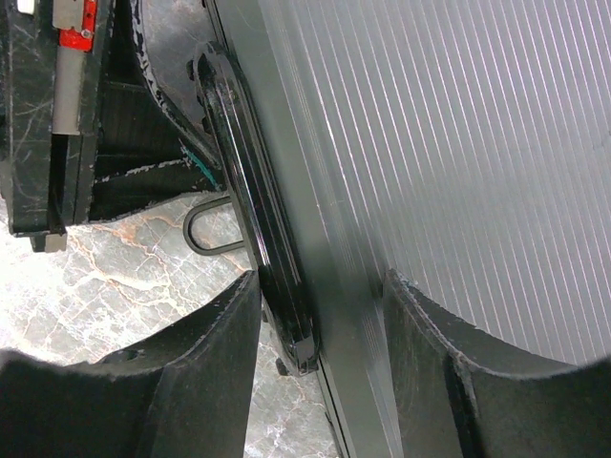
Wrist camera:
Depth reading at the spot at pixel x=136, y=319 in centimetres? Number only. 23.1
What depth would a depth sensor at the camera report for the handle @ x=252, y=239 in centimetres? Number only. 15.0
